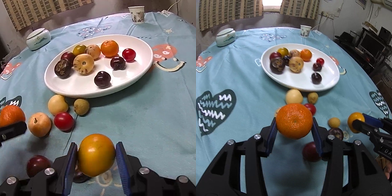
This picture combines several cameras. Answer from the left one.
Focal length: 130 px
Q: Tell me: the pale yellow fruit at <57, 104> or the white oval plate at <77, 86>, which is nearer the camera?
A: It's the pale yellow fruit.
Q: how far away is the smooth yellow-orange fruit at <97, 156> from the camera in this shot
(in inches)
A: Roughly 4.2 in from the viewpoint.
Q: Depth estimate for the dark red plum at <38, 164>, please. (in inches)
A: Maybe 6.3 in.
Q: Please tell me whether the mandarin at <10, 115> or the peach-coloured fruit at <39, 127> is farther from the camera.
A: the peach-coloured fruit
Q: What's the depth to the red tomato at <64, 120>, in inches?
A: The camera is 8.0 in from the red tomato at <64, 120>.
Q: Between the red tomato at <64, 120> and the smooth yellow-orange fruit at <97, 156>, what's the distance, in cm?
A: Around 11.2 cm, point to point.
